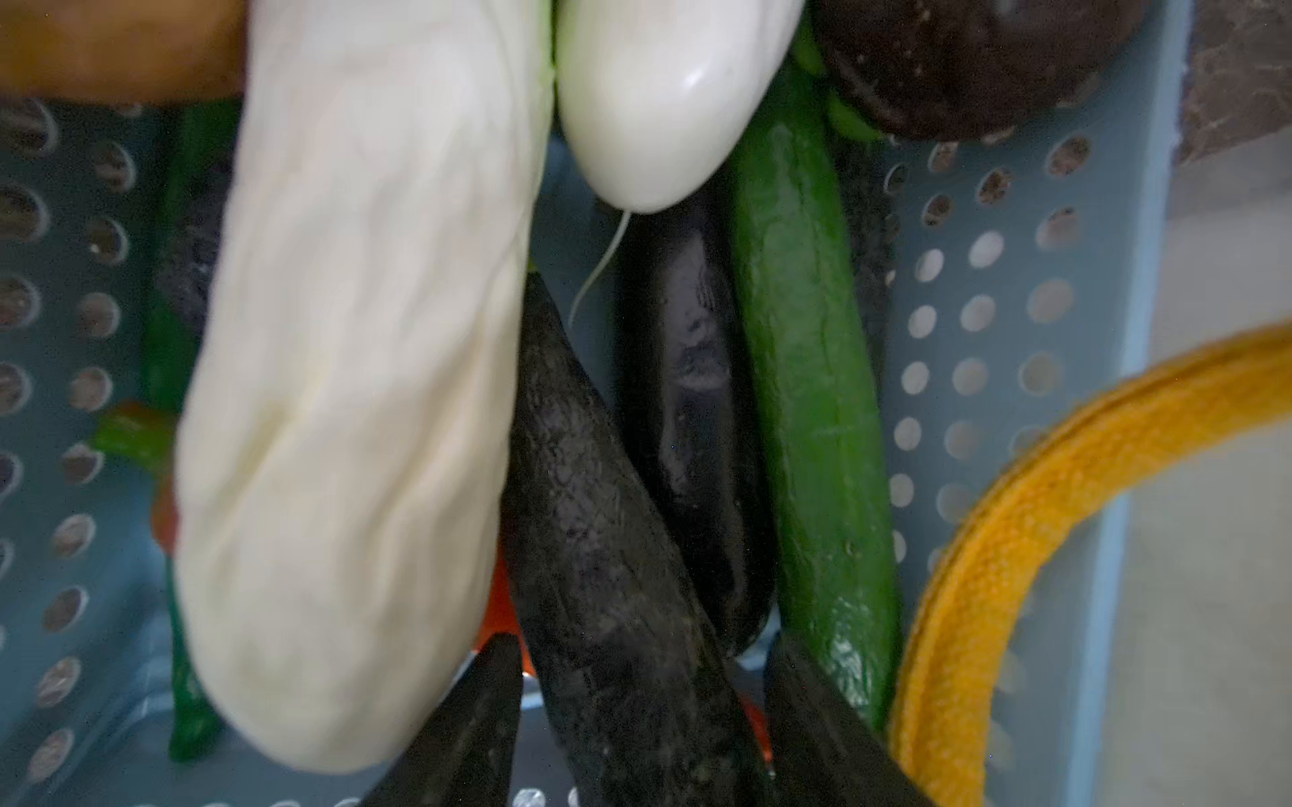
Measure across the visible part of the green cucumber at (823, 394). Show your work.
Physical size ≈ 2.7 cm
Edges: (758, 404), (874, 388)
Size in pixels = √((874 − 758)² + (404 − 388)²) = 117 px
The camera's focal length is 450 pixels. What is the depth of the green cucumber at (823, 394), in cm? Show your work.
Distance from the camera = focal length × physical size ÷ size in pixels = 450 × 2.7 ÷ 117 = 10.4 cm
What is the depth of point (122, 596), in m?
0.11
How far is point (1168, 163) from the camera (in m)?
0.09
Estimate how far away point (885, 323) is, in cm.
13.4
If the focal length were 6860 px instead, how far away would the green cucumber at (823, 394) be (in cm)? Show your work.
Distance from the camera = focal length × physical size ÷ size in pixels = 6860 × 2.7 ÷ 117 = 158.3 cm
